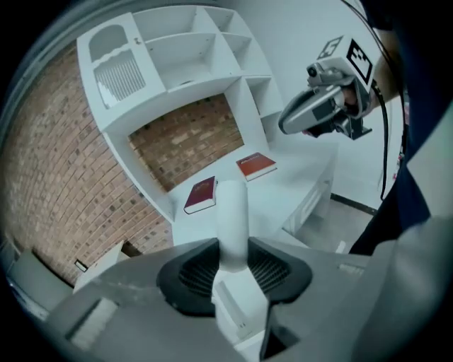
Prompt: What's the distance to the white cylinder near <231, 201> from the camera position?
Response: 4.0 in

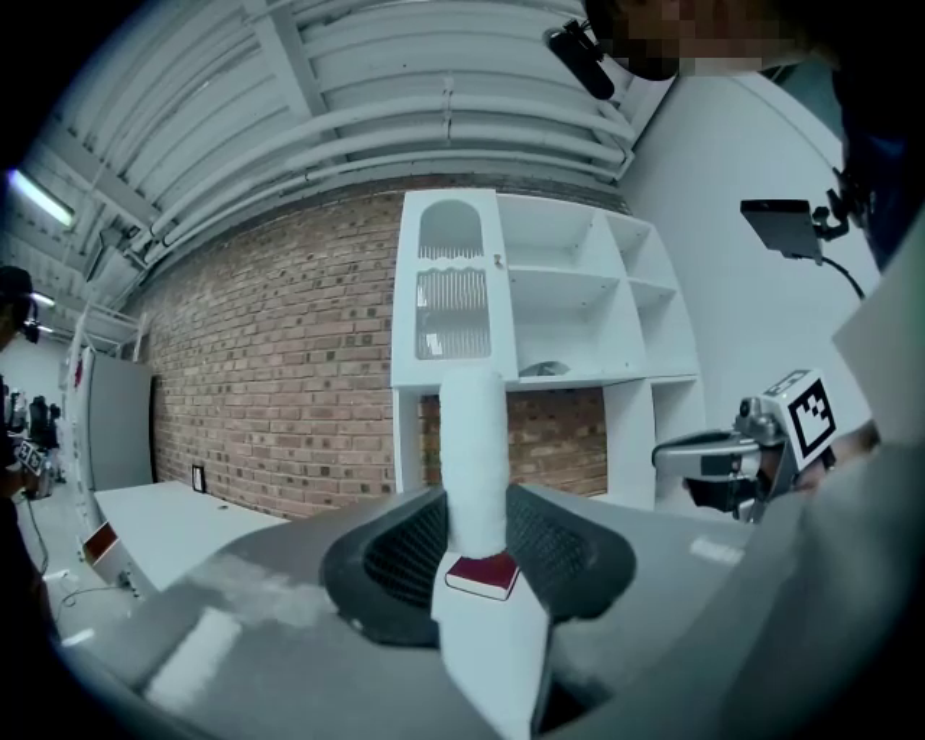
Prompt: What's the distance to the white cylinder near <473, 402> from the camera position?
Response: 4.0 in

